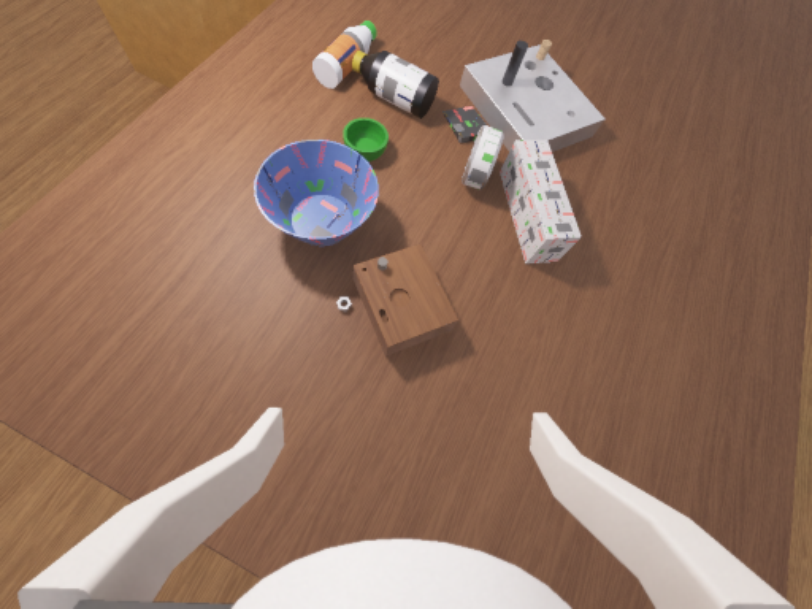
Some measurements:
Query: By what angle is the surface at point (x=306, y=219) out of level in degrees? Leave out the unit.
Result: 0
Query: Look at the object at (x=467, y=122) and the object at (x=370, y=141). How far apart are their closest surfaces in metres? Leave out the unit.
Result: 0.121
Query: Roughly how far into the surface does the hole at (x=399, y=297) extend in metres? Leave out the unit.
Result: 0.005
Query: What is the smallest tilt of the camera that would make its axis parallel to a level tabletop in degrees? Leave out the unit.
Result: 67
